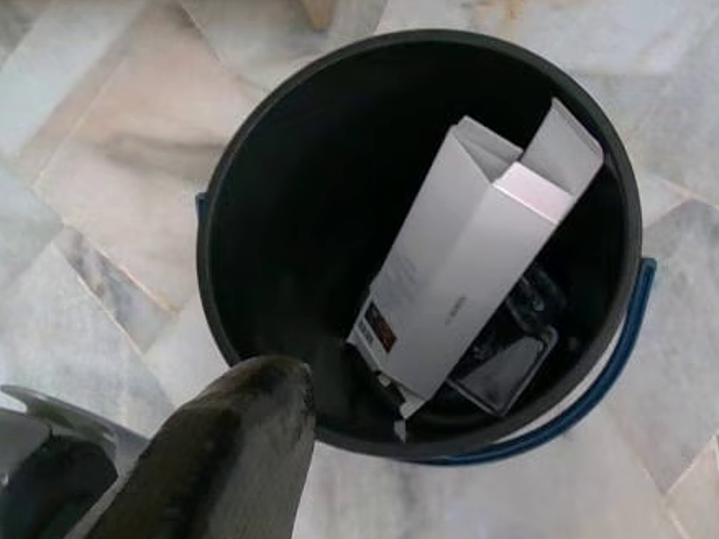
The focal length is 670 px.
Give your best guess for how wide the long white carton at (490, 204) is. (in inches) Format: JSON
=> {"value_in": 4.0}
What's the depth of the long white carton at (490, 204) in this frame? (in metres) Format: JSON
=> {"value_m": 0.482}
